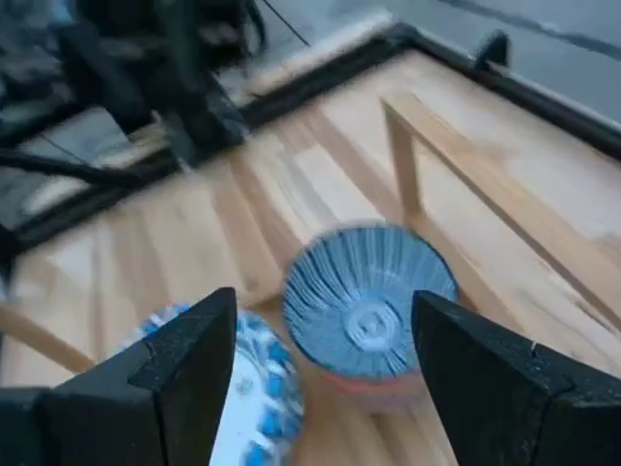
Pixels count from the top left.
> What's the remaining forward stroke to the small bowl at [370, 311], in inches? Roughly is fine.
Approx. 8 inches.
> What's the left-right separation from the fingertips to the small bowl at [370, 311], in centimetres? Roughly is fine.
6 centimetres right, roughly.
